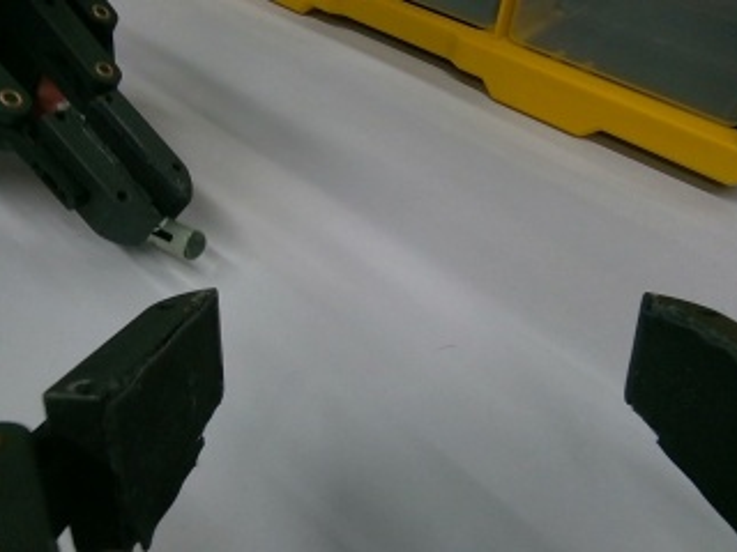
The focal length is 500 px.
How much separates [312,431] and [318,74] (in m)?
0.198

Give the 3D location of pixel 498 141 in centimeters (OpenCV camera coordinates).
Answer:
(6.1, -6.3, 23.1)

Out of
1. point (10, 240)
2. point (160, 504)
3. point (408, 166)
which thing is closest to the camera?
point (160, 504)

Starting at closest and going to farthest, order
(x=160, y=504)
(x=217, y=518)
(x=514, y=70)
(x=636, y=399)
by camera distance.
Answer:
(x=160, y=504)
(x=636, y=399)
(x=217, y=518)
(x=514, y=70)

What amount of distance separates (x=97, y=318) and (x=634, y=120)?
223 millimetres

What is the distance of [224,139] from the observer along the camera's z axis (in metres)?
0.222

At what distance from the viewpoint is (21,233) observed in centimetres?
17.8

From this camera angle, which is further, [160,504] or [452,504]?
[452,504]

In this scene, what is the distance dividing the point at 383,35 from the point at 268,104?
102mm

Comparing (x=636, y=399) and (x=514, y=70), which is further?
(x=514, y=70)

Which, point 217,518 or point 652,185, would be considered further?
point 652,185

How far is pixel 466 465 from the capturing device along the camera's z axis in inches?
5.14

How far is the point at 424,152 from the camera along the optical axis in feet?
0.731

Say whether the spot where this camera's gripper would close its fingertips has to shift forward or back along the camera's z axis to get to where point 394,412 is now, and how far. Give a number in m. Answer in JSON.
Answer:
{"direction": "forward", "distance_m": 0.027}

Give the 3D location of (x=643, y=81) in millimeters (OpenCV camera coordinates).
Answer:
(120, -85, 215)

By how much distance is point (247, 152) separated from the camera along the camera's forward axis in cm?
21.6

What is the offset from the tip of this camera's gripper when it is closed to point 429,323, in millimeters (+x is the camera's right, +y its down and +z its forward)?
(9, 9, 48)

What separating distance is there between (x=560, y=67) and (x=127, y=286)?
0.207 m

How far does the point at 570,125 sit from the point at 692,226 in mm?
72

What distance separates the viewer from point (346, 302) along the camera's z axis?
16.5 cm

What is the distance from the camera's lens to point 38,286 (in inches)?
6.42

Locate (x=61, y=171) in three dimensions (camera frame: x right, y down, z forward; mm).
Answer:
(-93, -32, 152)

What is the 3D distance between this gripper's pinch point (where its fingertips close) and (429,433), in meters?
0.044

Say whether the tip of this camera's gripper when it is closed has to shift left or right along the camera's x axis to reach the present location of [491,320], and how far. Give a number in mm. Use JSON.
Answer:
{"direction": "right", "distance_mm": 30}

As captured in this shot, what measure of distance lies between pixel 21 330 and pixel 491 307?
147 millimetres

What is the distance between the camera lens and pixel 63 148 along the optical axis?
5.80 inches

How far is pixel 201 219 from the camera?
18.8cm
